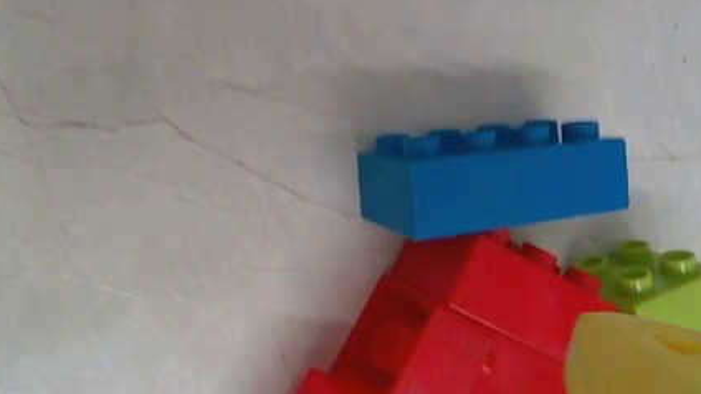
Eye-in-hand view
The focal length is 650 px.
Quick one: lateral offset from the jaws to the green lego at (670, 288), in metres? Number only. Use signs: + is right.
0.11
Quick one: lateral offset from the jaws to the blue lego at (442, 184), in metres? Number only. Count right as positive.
0.04
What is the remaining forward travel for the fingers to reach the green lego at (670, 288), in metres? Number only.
0.07
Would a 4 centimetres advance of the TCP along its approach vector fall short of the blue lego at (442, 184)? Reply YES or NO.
YES
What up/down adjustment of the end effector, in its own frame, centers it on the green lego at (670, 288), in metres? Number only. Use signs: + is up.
-0.05
